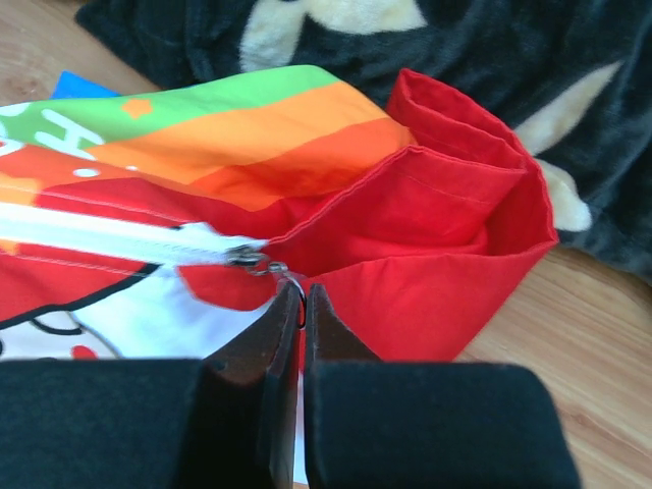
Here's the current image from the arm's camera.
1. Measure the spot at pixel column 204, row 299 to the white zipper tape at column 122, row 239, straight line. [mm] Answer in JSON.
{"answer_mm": 38}
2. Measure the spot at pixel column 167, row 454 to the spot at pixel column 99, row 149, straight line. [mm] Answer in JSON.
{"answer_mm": 208}
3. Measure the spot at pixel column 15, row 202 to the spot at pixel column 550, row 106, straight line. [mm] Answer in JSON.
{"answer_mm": 276}
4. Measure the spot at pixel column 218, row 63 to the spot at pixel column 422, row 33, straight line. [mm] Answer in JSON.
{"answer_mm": 143}
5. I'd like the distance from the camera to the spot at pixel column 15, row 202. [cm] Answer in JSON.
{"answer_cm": 14.2}
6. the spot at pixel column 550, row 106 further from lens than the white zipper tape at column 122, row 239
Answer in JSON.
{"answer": true}
